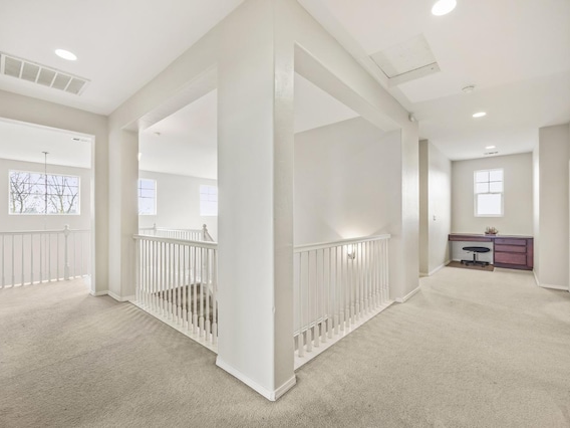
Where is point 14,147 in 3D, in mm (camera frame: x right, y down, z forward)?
(-5469, -1351, 5459)

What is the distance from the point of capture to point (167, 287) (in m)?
3.24

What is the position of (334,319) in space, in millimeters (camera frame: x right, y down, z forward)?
(506, 1072, 2691)

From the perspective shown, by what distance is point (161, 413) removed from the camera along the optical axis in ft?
5.30

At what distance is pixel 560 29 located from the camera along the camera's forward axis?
2.14 m

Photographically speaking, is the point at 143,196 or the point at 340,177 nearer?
the point at 340,177

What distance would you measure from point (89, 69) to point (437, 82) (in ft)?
12.5

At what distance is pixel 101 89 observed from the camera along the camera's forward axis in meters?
3.26

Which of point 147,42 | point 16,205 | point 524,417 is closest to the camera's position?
point 524,417

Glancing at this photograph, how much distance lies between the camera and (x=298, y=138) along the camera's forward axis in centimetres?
521

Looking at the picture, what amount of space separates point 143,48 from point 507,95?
4214mm

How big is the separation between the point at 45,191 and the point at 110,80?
6.08m

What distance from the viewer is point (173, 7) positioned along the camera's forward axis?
2.01 m

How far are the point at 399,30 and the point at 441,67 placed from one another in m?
0.85

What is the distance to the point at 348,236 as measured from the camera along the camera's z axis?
14.2 ft

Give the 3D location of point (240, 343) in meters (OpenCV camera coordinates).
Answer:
(-0.33, 0.95, 1.96)

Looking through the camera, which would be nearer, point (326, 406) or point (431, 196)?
point (326, 406)

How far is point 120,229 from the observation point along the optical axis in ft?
12.1

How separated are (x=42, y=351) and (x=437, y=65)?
4607 mm

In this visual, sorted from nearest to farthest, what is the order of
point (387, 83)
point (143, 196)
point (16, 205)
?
point (387, 83) → point (16, 205) → point (143, 196)

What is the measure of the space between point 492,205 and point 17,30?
29.1ft

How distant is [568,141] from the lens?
4.27m

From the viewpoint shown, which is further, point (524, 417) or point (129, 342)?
point (129, 342)
